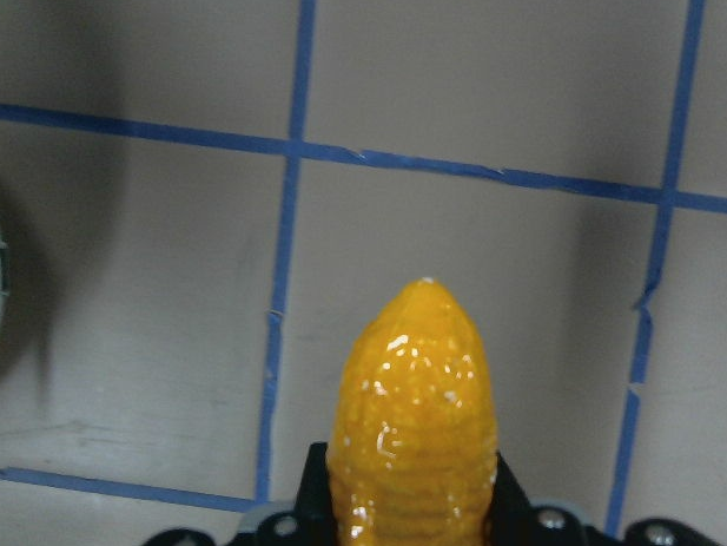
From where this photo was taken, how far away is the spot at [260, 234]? approx. 13.8 inches
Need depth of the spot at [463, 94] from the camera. approx. 13.4 inches
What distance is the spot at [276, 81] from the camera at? approx. 13.4 inches
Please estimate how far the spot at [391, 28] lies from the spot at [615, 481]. approx. 12.9 inches
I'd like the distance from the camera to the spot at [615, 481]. approx. 14.3 inches
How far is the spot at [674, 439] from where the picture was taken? approx. 14.1 inches
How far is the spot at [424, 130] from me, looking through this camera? approx. 13.5 inches
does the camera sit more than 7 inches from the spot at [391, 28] yep
